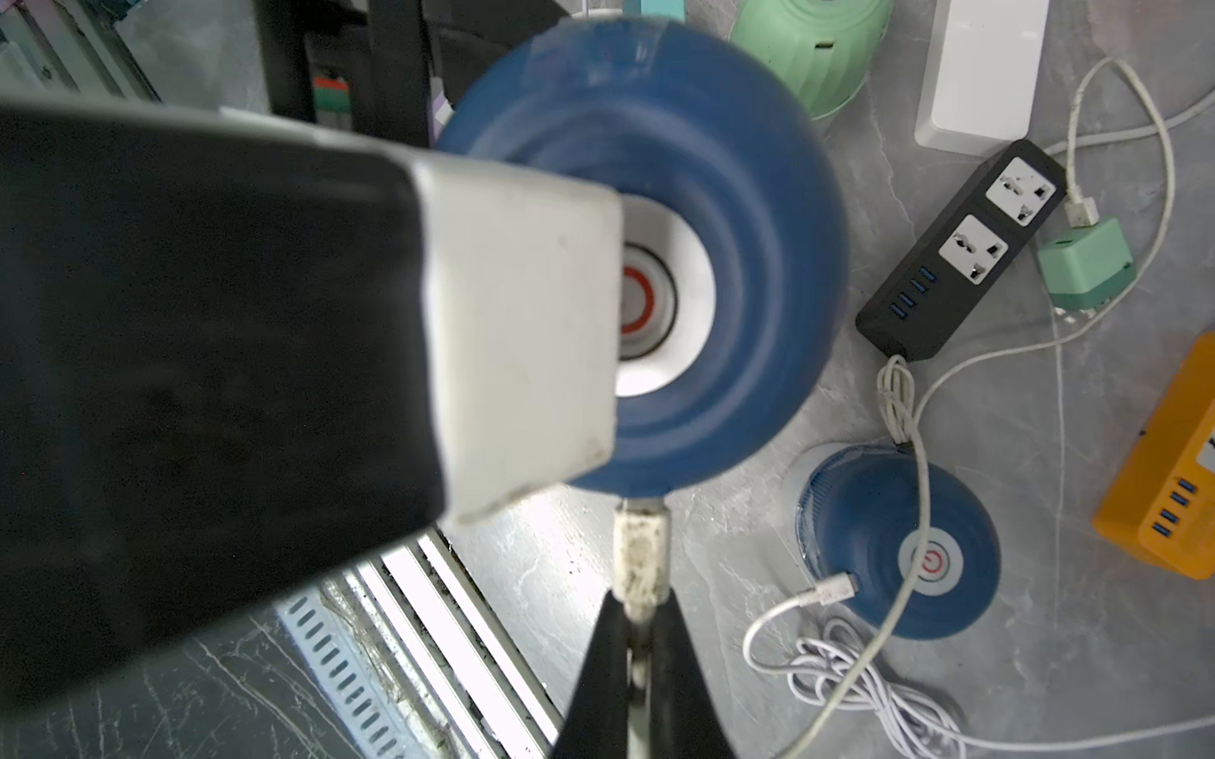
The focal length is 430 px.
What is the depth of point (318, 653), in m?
0.334
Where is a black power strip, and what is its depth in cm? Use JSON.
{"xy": [961, 250], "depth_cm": 28.9}
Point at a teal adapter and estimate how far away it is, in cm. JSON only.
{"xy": [1085, 263], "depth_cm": 28.1}
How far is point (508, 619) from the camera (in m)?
0.325
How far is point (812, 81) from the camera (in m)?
0.233
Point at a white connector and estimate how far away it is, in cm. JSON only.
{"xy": [834, 589], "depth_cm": 20.6}
